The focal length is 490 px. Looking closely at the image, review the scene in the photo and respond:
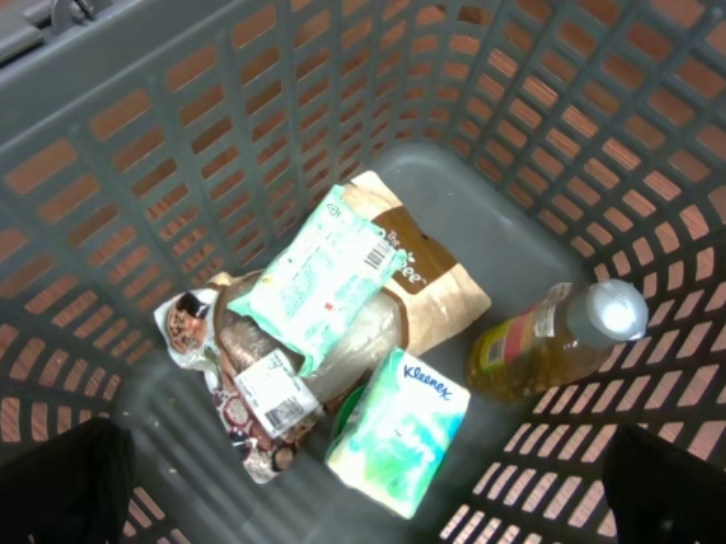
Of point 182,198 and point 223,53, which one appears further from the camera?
point 182,198

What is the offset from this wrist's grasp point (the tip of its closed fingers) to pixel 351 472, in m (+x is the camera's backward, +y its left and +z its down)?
(-0.153, 0.004, 0.067)

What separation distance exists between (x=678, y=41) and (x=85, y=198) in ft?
1.024

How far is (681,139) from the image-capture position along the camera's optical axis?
0.299 metres

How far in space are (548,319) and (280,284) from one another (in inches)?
6.52

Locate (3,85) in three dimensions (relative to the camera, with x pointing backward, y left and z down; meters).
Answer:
(-0.156, 0.116, -0.060)

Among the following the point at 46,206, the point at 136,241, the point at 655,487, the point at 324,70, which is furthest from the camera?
the point at 324,70

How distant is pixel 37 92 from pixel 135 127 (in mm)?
44

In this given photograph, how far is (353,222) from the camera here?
36.7 centimetres

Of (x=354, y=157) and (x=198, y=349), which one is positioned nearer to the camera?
(x=198, y=349)

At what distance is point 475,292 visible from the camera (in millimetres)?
409

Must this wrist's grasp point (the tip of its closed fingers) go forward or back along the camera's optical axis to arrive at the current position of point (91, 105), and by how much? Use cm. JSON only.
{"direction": "forward", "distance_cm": 8.9}

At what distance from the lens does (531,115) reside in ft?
1.183

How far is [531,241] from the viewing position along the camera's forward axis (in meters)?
0.431

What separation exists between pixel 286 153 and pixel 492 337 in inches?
7.51

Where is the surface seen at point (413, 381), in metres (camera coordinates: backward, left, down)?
(-0.265, -0.027, 0.059)

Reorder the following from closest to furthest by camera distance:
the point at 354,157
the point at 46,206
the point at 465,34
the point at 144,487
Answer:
the point at 46,206
the point at 144,487
the point at 465,34
the point at 354,157

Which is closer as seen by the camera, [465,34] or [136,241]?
[136,241]

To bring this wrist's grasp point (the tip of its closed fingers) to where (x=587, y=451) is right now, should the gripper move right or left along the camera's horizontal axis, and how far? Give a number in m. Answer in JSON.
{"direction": "right", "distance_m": 0.123}

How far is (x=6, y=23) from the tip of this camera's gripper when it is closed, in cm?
17.0

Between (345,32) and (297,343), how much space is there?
0.622ft

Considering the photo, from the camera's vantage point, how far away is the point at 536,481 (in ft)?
0.926

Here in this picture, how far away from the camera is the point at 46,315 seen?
24.3 cm

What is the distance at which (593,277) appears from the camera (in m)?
0.412

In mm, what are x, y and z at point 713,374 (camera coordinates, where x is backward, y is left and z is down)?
(-229, -164, 48)

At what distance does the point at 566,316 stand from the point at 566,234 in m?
0.175

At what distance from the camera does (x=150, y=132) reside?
0.711 feet
